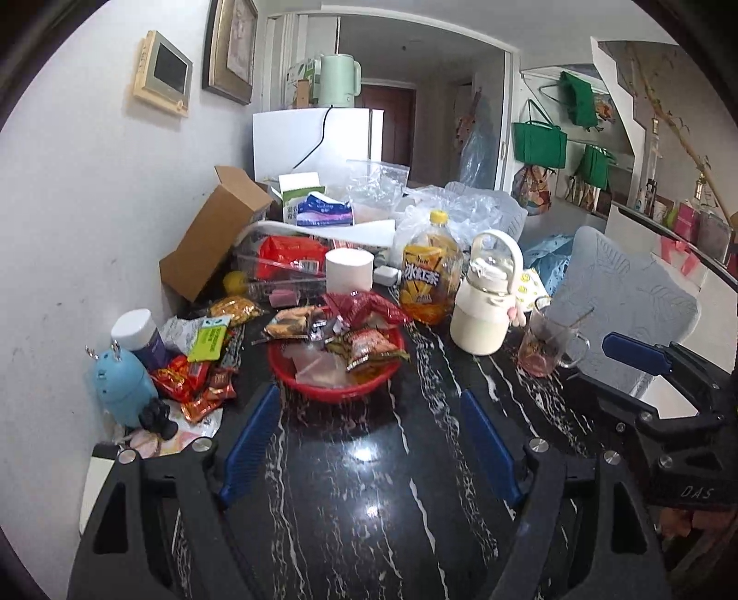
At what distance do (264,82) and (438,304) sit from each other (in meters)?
1.629

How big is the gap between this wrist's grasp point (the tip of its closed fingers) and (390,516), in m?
0.201

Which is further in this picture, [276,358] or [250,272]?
[250,272]

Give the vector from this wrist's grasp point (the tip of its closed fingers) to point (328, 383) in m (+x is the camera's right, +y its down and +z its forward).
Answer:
(-0.044, 0.046, 0.181)

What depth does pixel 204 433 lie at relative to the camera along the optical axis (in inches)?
11.45

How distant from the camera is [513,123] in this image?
1.489 metres

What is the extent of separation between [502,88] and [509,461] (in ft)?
7.574

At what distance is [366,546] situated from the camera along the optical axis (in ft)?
0.666

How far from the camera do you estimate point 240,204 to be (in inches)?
17.10

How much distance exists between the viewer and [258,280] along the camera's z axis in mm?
545

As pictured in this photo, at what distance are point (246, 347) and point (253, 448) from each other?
0.393 metres

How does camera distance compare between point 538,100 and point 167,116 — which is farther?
point 538,100

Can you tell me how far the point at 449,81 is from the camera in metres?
2.347

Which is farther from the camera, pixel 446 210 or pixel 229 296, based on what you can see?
pixel 446 210

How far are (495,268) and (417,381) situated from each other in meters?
0.198

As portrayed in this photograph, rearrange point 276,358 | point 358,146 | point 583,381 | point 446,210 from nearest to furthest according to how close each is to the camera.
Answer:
point 583,381
point 276,358
point 446,210
point 358,146

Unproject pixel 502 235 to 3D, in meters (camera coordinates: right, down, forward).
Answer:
(0.190, -0.108, 0.356)

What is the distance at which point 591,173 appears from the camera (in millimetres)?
1588

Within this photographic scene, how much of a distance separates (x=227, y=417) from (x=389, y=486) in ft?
0.715

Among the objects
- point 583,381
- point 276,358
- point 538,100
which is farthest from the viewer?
point 538,100

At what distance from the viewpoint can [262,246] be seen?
1.800ft

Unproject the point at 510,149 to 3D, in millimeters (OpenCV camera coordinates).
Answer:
(1031, -1170, 1603)

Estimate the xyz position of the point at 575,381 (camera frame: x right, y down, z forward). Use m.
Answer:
(0.099, 0.033, 0.105)

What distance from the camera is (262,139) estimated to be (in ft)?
2.885

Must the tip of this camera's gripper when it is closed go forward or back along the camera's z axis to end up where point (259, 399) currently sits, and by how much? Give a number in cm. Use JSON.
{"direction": "back", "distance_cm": 3.1}

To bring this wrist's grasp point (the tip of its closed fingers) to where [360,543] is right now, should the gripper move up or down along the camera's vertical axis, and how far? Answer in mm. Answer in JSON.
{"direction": "down", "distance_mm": 187}

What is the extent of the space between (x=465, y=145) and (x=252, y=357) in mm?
2348
